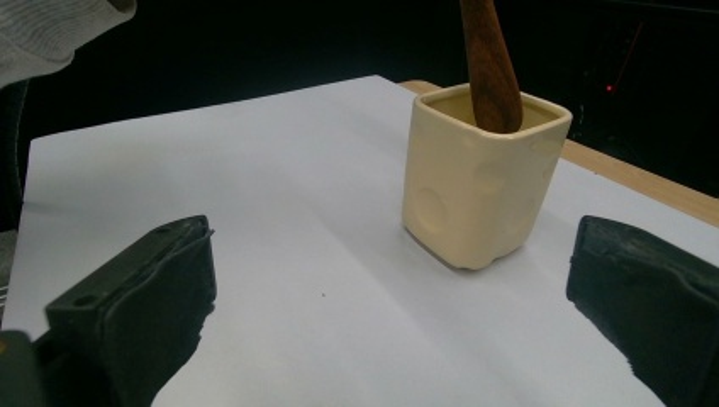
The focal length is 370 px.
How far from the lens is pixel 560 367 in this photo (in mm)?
210

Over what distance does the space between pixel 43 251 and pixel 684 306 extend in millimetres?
367

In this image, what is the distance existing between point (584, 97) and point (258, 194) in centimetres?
182.5

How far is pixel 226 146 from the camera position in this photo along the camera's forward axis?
0.422 metres

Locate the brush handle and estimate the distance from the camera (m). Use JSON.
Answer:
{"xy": [490, 65], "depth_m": 0.227}

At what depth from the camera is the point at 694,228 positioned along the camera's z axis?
1.046ft

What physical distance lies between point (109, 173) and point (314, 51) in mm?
528

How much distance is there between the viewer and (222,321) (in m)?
0.232

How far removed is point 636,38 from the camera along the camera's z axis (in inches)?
64.11

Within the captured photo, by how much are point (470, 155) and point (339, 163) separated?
0.202m

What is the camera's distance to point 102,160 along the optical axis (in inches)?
15.43

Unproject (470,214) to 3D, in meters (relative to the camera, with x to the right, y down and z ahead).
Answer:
(0.071, 0.007, 0.234)

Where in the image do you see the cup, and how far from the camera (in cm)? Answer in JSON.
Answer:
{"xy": [473, 178], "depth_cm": 22.0}

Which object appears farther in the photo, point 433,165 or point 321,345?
point 433,165

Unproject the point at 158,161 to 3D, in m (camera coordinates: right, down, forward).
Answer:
(-0.214, -0.044, 0.393)

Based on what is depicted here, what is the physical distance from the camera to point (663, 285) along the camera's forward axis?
0.208 feet

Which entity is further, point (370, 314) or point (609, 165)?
point (609, 165)

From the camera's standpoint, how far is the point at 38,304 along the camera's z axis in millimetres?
239

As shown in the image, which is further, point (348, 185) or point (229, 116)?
point (229, 116)
